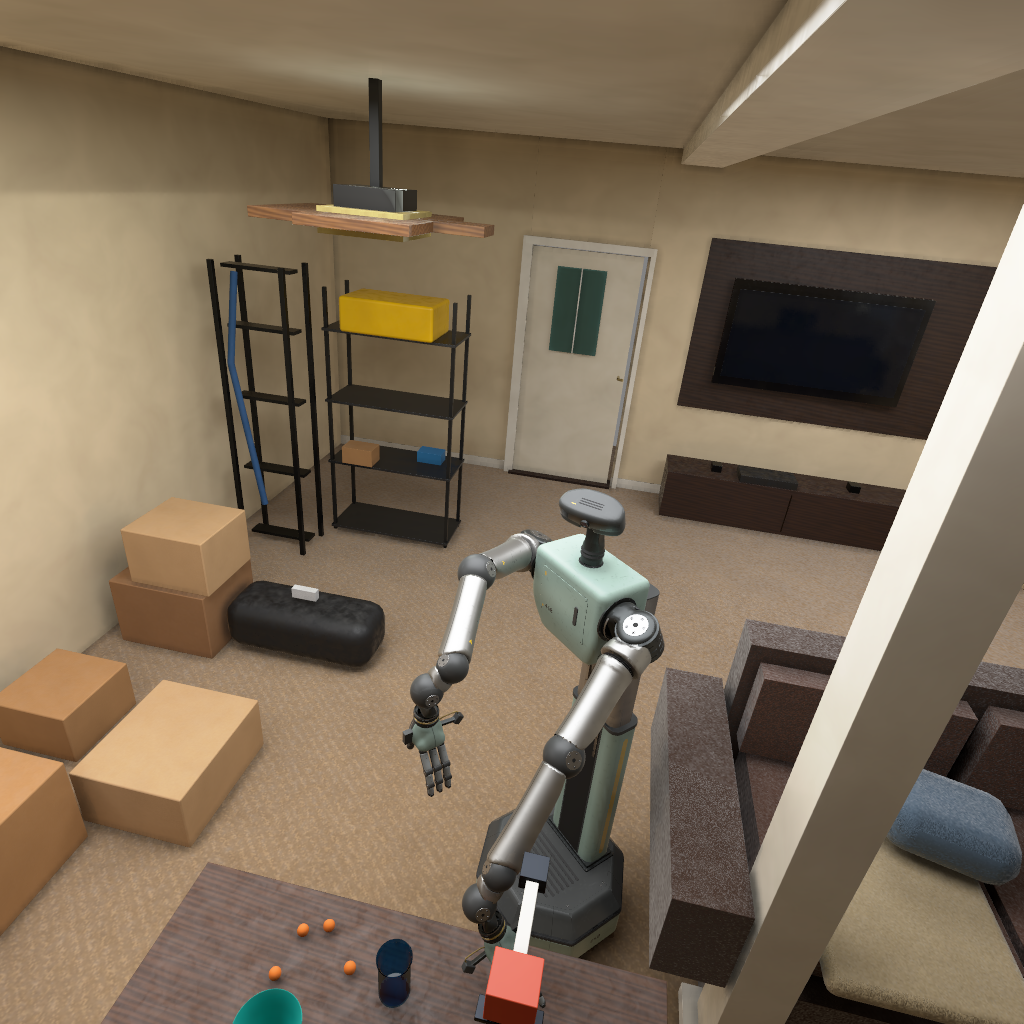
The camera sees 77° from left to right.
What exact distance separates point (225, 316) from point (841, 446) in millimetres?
4858

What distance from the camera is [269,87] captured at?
123.99 inches

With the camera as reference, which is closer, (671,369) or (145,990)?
(145,990)

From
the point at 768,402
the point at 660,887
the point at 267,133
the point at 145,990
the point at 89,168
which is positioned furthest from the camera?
the point at 768,402

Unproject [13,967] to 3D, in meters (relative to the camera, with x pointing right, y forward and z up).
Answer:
(-1.659, 2.139, -1.516)

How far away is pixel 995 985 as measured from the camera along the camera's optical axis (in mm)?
1721

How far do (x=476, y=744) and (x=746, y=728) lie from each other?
1.33 m

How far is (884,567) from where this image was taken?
51.93 inches

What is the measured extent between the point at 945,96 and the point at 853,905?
89.48 inches

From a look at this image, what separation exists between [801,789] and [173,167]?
414.0 cm

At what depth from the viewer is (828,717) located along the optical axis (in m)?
1.47

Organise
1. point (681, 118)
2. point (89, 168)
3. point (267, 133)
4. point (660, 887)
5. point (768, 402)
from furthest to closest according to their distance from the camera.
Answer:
point (768, 402) → point (267, 133) → point (89, 168) → point (681, 118) → point (660, 887)

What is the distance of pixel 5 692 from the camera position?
284.3 centimetres

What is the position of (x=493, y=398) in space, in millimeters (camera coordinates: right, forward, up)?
(-168, 5823, 1029)

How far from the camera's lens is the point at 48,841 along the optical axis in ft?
7.73

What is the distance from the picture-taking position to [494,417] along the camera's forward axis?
590.2cm

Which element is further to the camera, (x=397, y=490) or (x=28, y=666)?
(x=397, y=490)

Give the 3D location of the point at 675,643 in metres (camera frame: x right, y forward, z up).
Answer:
(1.011, 3.971, -0.813)

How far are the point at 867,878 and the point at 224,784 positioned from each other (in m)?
2.43

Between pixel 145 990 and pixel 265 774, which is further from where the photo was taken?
pixel 265 774

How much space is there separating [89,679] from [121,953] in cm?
121.6

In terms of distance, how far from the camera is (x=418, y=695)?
1.43 metres

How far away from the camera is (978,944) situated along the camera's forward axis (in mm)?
1814
